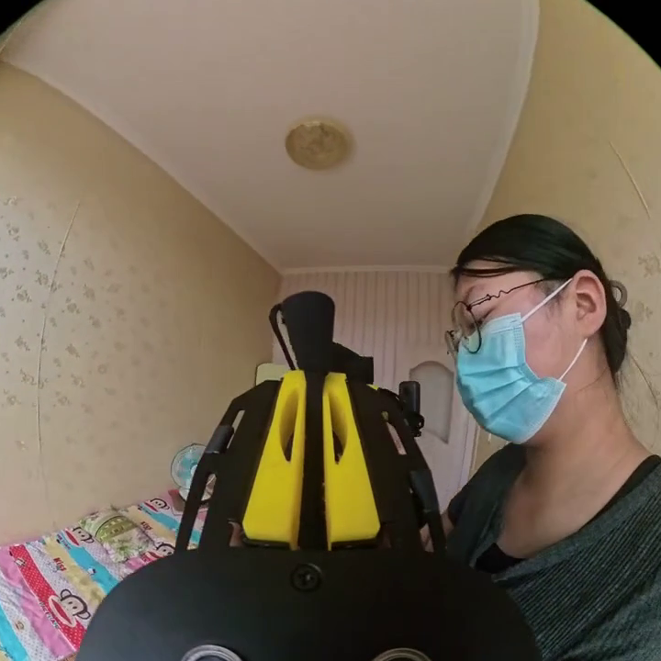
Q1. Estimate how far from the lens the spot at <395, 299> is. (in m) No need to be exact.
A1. Roughly 2.78 m from the viewpoint.

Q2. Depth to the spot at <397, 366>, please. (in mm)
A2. Depth: 2608 mm.

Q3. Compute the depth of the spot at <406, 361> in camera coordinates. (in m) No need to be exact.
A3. Maybe 2.60 m.

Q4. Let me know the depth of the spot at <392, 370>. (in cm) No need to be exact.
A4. I'd say 261 cm.

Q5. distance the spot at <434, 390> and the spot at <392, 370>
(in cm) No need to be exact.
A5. Best guess: 49 cm.

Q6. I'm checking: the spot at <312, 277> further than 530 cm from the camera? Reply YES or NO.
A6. NO

